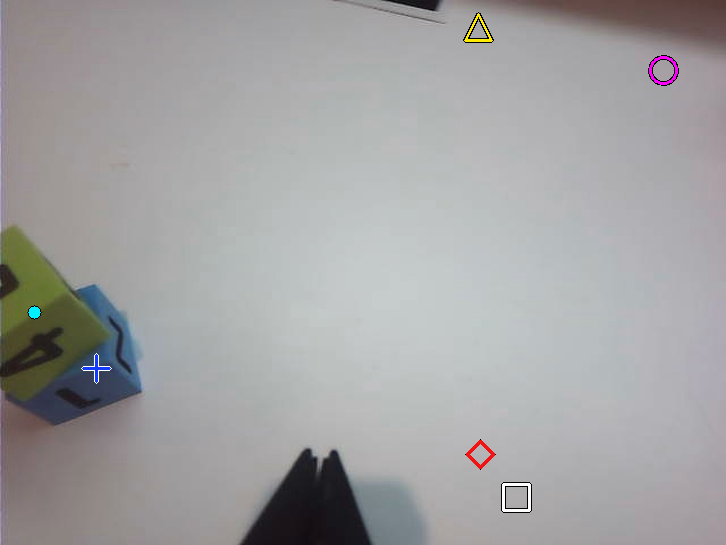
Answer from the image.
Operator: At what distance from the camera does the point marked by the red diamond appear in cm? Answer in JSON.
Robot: {"answer_cm": 29.4}
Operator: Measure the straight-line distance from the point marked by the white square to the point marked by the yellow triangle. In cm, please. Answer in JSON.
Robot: {"answer_cm": 42.0}
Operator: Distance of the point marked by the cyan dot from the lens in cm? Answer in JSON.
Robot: {"answer_cm": 22.6}
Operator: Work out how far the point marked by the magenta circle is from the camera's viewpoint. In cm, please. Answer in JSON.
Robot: {"answer_cm": 47.6}
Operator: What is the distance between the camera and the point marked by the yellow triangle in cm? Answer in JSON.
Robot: {"answer_cm": 50.1}
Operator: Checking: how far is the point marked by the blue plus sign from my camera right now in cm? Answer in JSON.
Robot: {"answer_cm": 26.6}
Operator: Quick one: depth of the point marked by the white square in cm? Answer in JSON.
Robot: {"answer_cm": 28.3}
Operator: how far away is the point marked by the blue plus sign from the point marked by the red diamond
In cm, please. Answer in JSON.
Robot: {"answer_cm": 21.2}
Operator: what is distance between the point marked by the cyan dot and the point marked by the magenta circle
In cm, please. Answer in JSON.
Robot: {"answer_cm": 52.6}
